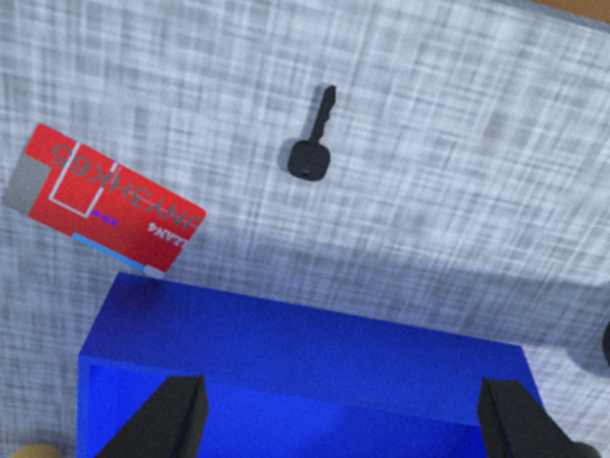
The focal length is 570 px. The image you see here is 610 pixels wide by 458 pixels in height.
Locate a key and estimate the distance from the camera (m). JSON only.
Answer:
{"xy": [311, 147], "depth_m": 0.265}

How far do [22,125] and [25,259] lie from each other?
3.15 inches

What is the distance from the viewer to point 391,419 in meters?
0.377

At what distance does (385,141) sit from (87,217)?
153 mm

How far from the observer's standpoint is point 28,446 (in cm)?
39.3

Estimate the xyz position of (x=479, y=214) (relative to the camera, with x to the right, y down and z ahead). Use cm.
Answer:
(8.9, -0.7, 28.6)

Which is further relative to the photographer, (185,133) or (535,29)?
(185,133)

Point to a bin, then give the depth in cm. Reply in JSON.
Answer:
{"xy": [301, 450], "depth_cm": 39.9}

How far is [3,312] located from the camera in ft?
1.104

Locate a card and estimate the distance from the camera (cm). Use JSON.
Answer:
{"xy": [101, 202], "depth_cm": 29.0}

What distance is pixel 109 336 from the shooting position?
0.280m

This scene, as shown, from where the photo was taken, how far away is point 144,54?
0.246 metres

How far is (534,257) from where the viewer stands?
301mm

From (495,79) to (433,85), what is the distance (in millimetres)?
27

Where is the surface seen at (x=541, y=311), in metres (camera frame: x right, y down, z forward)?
(0.136, 0.047, 0.323)

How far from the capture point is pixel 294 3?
0.231 meters

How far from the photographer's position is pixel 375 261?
1.004ft

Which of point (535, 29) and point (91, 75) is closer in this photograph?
point (535, 29)

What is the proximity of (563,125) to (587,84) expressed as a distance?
0.021 m
